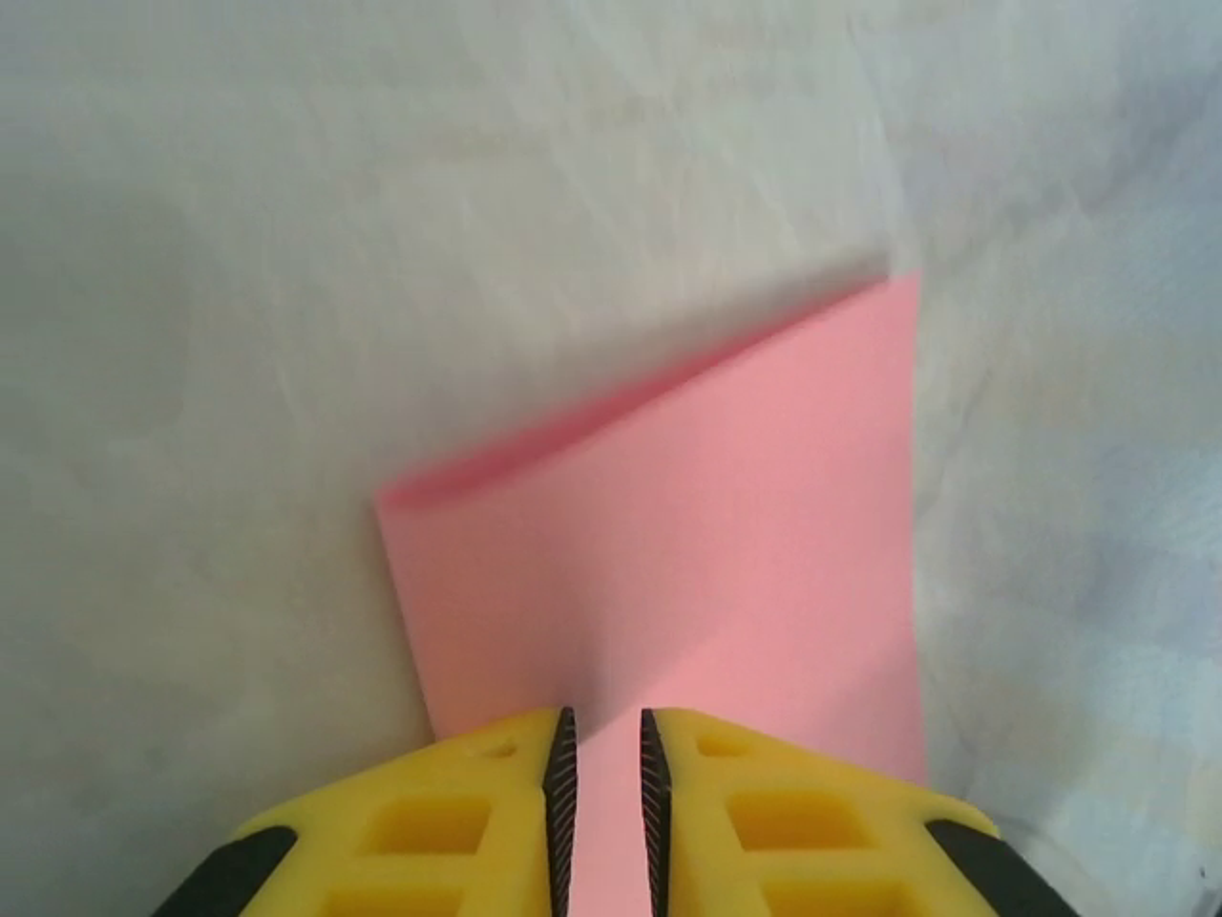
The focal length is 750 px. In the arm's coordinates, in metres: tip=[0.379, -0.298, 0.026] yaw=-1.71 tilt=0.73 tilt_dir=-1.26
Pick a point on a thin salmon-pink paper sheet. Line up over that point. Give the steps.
Thin salmon-pink paper sheet: at (690, 543)
Spot straight below the gripper: (582, 729)
Gap right in the image ≈ 0.018 m
Gap up in the image ≈ 0.022 m
Image right, in the arm's axes = (cos(yaw), sin(yaw)) = (cos(-1.71), sin(-1.71)) = (-0.139, -0.990)
Image up, in the arm's axes = (-sin(yaw), cos(yaw)) = (0.990, -0.139)
Move = gap right × image right + gap up × image up = 0.018 × (-0.139, -0.990) + 0.022 × (0.990, -0.139) = (0.019, -0.021) m
Goal = tip + move = (0.379, -0.298) + (0.019, -0.021) = (0.398, -0.319) m
Distance to move = √(0.019² + (-0.021)²) = 0.028 m
Lined up before moving (within 0.02 m)? 0.028 ≥ 0.02, so no
